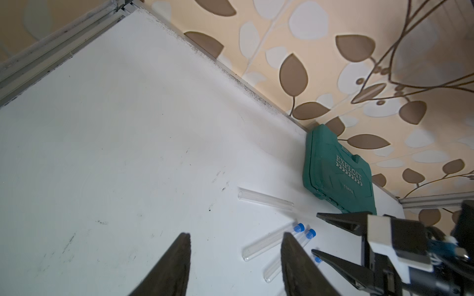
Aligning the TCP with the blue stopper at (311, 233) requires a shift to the right.
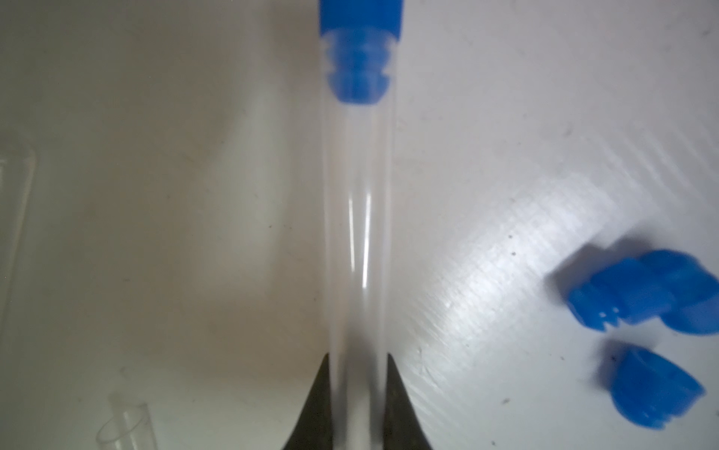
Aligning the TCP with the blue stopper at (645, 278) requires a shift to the right.
